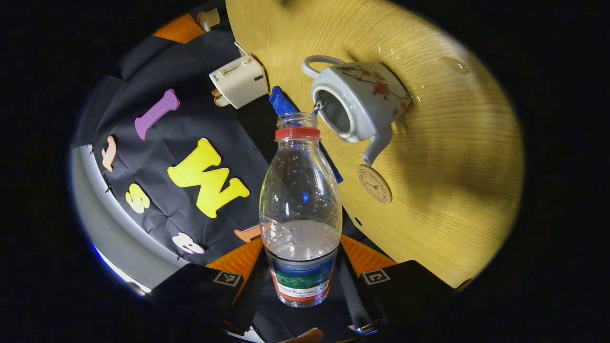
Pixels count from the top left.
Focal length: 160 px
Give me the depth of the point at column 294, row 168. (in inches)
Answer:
roughly 3.5 inches
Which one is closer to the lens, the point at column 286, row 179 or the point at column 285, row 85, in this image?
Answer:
the point at column 286, row 179
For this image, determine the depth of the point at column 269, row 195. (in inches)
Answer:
roughly 3.5 inches
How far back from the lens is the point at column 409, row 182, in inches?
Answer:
roughly 6.9 inches
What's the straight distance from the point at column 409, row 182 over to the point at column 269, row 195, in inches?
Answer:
roughly 7.5 inches
